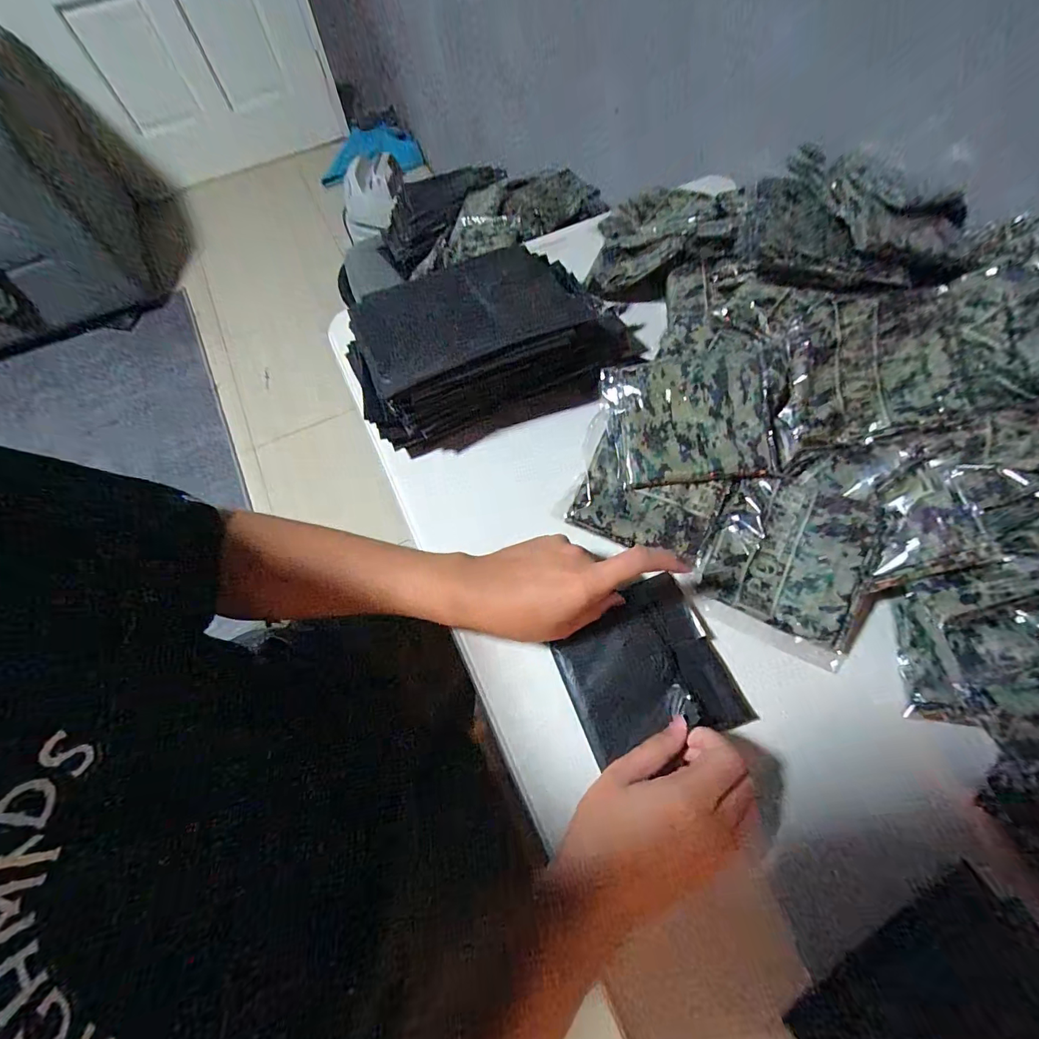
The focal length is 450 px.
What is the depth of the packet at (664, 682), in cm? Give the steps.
Opposite edges: (658, 574), (726, 731)
Physical size ~ 14.1 cm
Size in the image = sqrt((726 - 658)**2 + (731 - 574)**2) = 171 px
Distance = focal length * physical size / size in the image = 450 * 14.1 / 171 = 37.1 cm
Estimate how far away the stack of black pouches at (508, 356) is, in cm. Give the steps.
Opposite edges: (364, 415), (623, 321)
Physical size ~ 28.8 cm
Size in the image = sqrt((623 - 364)**2 + (415 - 321)**2) = 276 px
Distance = focal length * physical size / size in the image = 450 * 28.8 / 276 = 47.0 cm
